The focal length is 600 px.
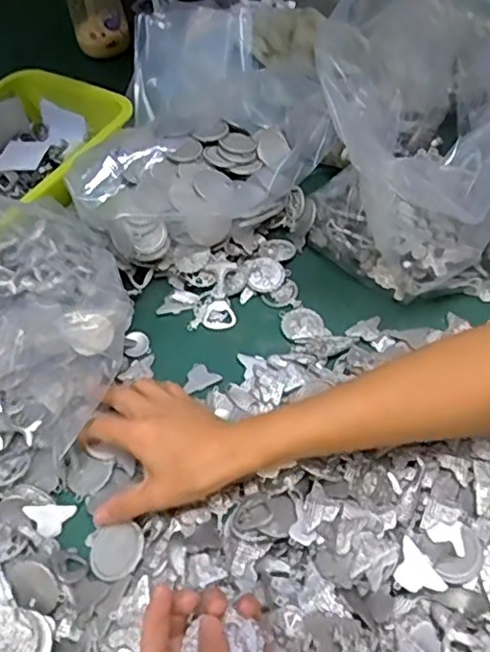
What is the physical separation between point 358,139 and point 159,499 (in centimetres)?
40.7

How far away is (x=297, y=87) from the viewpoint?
67.8cm

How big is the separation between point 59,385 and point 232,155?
0.278 meters

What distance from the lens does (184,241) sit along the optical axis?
57.9 centimetres

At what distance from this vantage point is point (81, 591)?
43.5 cm

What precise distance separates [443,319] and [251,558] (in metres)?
0.259

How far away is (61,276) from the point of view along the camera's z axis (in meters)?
0.561

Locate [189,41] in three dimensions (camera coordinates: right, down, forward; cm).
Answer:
(-6.7, -34.3, 69.6)

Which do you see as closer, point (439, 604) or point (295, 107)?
point (439, 604)

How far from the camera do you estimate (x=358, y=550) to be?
0.394 m

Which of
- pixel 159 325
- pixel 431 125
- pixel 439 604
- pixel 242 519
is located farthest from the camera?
pixel 431 125

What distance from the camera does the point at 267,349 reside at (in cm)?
53.5

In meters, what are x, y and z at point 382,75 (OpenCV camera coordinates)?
(0.143, -0.260, 0.595)

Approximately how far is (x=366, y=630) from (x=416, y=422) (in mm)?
126

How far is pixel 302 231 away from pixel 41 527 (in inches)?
13.60

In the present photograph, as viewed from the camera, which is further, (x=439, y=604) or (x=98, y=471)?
(x=98, y=471)

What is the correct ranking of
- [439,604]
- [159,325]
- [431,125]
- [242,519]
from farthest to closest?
[431,125] → [159,325] → [242,519] → [439,604]

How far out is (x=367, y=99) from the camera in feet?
1.988

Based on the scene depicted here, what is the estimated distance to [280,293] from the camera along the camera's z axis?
1.882ft

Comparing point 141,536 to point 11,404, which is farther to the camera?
point 11,404

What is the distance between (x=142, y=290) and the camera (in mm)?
595

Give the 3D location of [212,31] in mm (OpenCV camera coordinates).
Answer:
(-39, -355, 691)

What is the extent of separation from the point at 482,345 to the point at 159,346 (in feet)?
0.970
